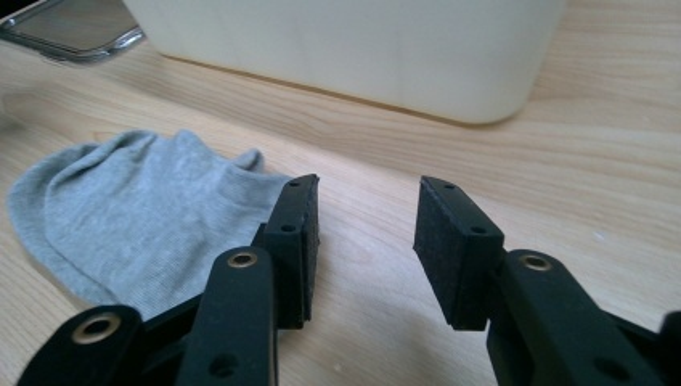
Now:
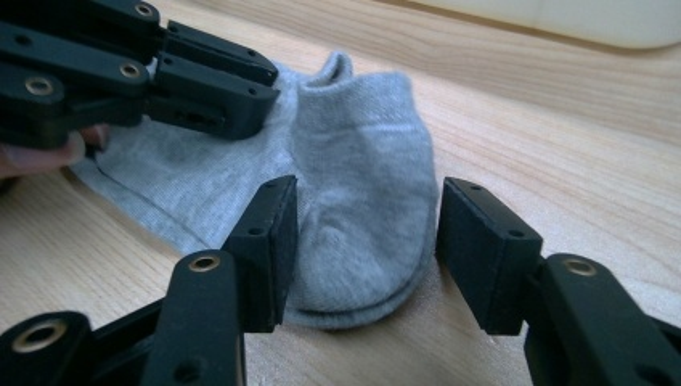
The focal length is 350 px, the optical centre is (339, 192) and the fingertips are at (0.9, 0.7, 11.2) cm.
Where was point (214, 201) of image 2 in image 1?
[131, 262]
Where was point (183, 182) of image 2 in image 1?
[108, 251]
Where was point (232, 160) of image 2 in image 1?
[149, 227]
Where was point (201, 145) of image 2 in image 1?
[131, 217]
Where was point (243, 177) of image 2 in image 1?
[157, 238]
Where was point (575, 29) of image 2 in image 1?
[430, 109]
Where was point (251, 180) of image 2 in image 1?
[161, 239]
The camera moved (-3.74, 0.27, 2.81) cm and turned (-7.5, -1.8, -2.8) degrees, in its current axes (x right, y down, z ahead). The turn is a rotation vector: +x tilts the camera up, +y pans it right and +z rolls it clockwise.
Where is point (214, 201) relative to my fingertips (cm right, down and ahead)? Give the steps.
Match in image 1: (131, 262)
Lens distortion: small
Corrected for the turn = (131, 262) rotated by (7.5, 1.8, 2.8) degrees = (147, 205)
Shift in x = 147 − 214 = -67 px
Pixels from centre = 147 − 339 = -192 px
Depth = (focal length × move right − pixels from centre × move ahead) / shift = (350 × (-3.74) − (-192) × 2.81) / (-67) = (-1309 − (-539.52)) / (-67) = -769.48 / (-67) = 11.5 cm
Right of the camera = (x − centre x) × depth / focal length = (214 − 339) × 11.5 / 350 = -4.1 cm
Down from the camera = (y − centre y) × depth / focal length = (201 − 192) × 11.5 / 350 = 0.3 cm
From the fingertips = (right, down, depth) − fingertips = (-4.1, 0.3, 11.5) − (0.9, 0.7, 11.2) = (-5.0, -0.4, 0.3) cm
Is that point where the fingertips would close? no
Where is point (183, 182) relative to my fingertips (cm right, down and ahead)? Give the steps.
Match in image 1: (108, 251)
Lens distortion: small
Corrected for the turn = (108, 251) rotated by (7.5, 1.8, 2.8) degrees = (124, 193)
Shift in x = 124 − 183 = -59 px
Pixels from centre = 124 − 339 = -215 px
Depth = (focal length × move right − pixels from centre × move ahead) / shift = (350 × (-3.74) − (-215) × 2.81) / (-59) = (-1309 − (-604.15)) / (-59) = -704.85 / (-59) = 11.9 cm
Right of the camera = (x − centre x) × depth / focal length = (183 − 339) × 11.9 / 350 = -5.3 cm
Down from the camera = (y − centre y) × depth / focal length = (182 − 192) × 11.9 / 350 = -0.3 cm
From the fingertips = (right, down, depth) − fingertips = (-5.3, -0.3, 11.9) − (0.9, 0.7, 11.2) = (-6.2, -1.0, 0.7) cm
Is that point where the fingertips would close? no
